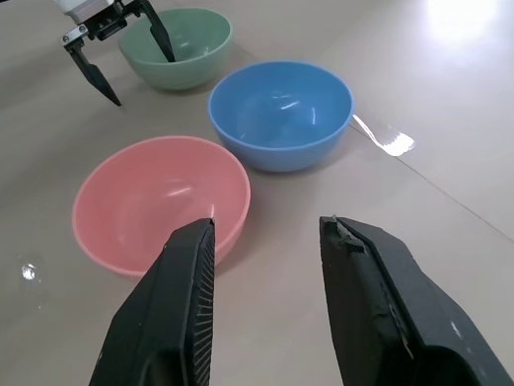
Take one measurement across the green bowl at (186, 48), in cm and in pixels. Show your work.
Actual size ≈ 11.9 cm
Endpoints: (120, 48), (228, 48)
Size in pixels = 228 - 120 = 108 px
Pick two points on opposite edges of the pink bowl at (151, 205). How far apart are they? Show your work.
Actual size ≈ 12.5 cm
Endpoints: (72, 219), (249, 189)
Size in pixels = √((249 - 72)² + (219 - 189)²) = 180 px
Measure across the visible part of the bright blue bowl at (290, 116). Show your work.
Actual size ≈ 12.4 cm
Endpoints: (210, 116), (351, 116)
Size in pixels = 351 - 210 = 141 px
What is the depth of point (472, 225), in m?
0.320
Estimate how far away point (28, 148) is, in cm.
42.0
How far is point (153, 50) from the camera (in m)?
0.464
